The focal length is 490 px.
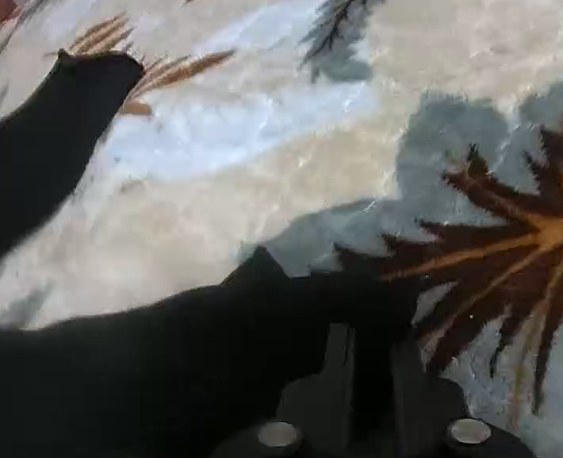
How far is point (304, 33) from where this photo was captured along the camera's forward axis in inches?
8.81

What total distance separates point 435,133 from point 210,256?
9.2 centimetres

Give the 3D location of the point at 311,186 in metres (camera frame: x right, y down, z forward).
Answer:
(0.011, -0.015, 0.176)

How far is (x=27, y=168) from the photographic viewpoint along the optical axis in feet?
0.781

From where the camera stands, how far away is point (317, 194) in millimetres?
173

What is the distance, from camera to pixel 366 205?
16.3cm

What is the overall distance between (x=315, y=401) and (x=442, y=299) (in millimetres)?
64

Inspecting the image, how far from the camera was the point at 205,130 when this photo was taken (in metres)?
0.210

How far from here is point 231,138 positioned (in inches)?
8.00

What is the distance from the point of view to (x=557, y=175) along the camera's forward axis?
0.454 ft

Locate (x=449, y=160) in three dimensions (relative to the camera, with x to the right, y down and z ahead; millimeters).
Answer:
(57, -23, 158)

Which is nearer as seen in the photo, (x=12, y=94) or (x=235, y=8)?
(x=235, y=8)

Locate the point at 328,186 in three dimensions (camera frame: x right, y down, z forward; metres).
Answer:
(0.017, -0.015, 0.173)

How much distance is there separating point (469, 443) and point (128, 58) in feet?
0.826

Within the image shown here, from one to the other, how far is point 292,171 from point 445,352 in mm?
88

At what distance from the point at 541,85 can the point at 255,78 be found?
12.5cm

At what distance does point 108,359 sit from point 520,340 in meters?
0.135

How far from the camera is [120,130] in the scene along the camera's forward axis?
0.709 ft

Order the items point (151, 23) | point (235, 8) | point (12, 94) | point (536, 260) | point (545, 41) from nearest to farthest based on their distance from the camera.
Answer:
1. point (536, 260)
2. point (545, 41)
3. point (235, 8)
4. point (151, 23)
5. point (12, 94)

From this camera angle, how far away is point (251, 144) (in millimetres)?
197

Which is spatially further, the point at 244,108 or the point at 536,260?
the point at 244,108

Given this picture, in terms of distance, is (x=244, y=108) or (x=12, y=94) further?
(x=12, y=94)

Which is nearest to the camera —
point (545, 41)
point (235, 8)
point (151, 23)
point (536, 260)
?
point (536, 260)
